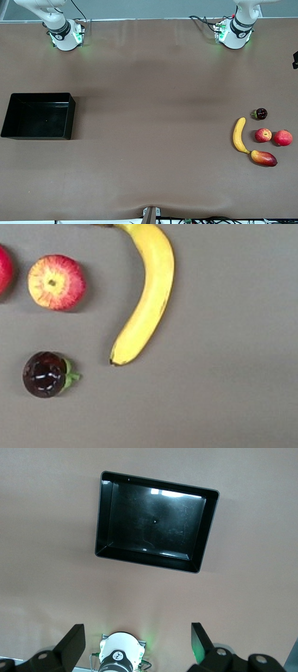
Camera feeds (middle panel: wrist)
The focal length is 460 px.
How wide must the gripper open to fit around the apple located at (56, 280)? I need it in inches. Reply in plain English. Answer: The real-world width of the apple located at (56, 280) is close to 2.7 inches.
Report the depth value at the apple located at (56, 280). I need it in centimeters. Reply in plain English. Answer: The estimated depth of the apple located at (56, 280) from the camera is 56.0 centimeters.
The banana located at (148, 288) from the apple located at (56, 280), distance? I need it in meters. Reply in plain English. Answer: The actual distance between the banana located at (148, 288) and the apple located at (56, 280) is close to 0.115 meters.
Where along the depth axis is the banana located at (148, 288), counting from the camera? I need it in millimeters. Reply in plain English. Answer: In camera coordinates, the banana located at (148, 288) has a depth of 581 millimeters.
